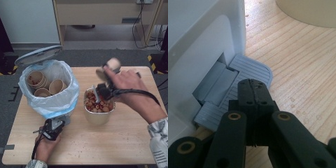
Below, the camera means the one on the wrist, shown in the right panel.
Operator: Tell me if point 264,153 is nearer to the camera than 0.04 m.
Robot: nope
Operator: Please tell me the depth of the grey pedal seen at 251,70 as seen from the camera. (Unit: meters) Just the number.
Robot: 0.127
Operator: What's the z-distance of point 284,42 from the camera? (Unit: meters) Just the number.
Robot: 0.157
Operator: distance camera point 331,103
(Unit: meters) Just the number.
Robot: 0.122
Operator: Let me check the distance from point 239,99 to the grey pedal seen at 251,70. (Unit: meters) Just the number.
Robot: 0.051
